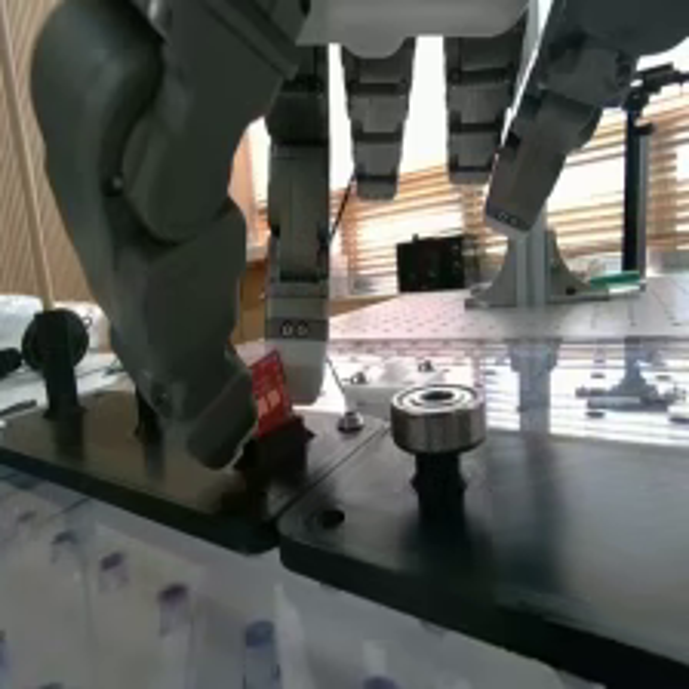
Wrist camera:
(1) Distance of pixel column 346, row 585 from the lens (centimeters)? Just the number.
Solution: 8.4
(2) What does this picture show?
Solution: It shows a grey robotic hand at a small red item above dark plates, with a round metal part on a black post nearby.
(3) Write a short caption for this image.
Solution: A robotic hand reaches for a small red item on a workbench.
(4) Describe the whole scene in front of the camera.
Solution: A grey robotic hand with several jointed fingers reaches down over two dark plates on a work surface, with two of its fingers at a small red item. A shiny metal ring-shaped part sits on a black post on the right-hand plate. Behind them are a pale table with an upright metal post and bright windows with slatted blinds.
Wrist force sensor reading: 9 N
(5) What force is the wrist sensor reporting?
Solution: 9 N
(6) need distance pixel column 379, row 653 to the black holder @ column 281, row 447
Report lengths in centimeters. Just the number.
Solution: 7.0
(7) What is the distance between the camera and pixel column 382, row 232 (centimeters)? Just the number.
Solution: 300.7
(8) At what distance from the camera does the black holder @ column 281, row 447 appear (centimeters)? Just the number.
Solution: 13.5
